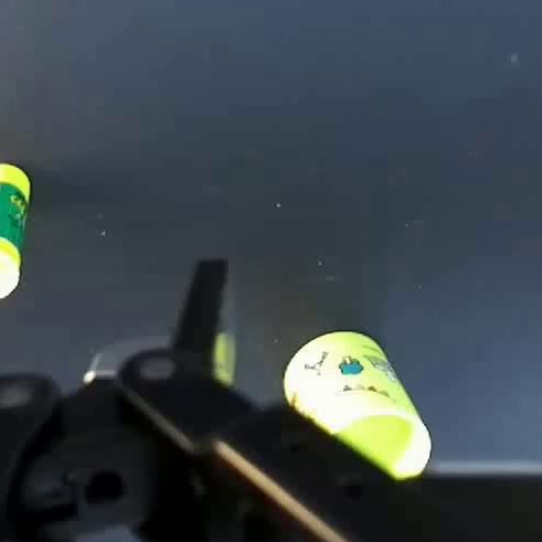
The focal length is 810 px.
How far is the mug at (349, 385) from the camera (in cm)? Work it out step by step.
True size ≈ 11.8 cm
Endpoints: (298, 350), (430, 441)
Size in the image = √((430 − 298)² + (441 − 350)²) = 160 px
Depth = focal length × true size / size in the image = 810 × 11.8 / 160 = 59.7 cm
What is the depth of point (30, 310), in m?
0.560
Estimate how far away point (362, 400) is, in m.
0.554
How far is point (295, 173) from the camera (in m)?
0.563
